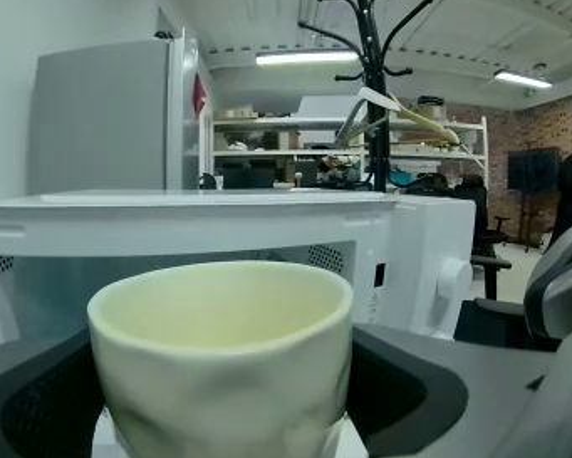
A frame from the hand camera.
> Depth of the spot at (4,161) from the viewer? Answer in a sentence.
It's roughly 474 mm from the lens.
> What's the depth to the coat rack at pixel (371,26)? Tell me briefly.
Roughly 608 mm from the viewpoint.
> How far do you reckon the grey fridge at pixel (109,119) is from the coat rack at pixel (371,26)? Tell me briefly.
828 mm or so.
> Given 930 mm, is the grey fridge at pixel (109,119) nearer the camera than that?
yes
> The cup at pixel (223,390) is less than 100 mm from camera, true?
yes
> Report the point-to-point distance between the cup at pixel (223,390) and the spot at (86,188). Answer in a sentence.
I get 815 mm.
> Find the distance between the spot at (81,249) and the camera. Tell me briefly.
Depth: 125 mm.
